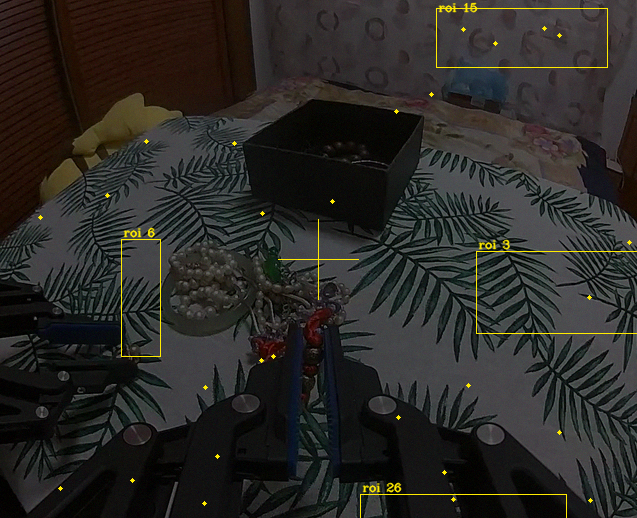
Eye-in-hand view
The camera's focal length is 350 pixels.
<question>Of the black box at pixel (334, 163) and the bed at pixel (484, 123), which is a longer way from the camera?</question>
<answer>The bed.</answer>
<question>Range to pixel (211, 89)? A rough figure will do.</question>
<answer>Roughly 127 cm.</answer>
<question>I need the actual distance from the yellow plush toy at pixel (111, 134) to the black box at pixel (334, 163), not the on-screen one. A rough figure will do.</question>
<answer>Roughly 66 cm.</answer>
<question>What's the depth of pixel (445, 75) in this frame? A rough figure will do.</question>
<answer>Roughly 178 cm.</answer>
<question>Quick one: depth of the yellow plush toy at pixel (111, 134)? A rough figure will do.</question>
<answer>Roughly 65 cm.</answer>
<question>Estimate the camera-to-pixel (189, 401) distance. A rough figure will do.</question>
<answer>Roughly 18 cm.</answer>
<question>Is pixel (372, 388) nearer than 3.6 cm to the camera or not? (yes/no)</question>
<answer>No.</answer>
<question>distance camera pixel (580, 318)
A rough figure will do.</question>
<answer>Roughly 20 cm.</answer>
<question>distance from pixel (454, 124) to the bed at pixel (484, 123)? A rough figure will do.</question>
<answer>Roughly 13 cm.</answer>
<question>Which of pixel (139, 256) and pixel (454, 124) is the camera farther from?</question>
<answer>Pixel (454, 124).</answer>
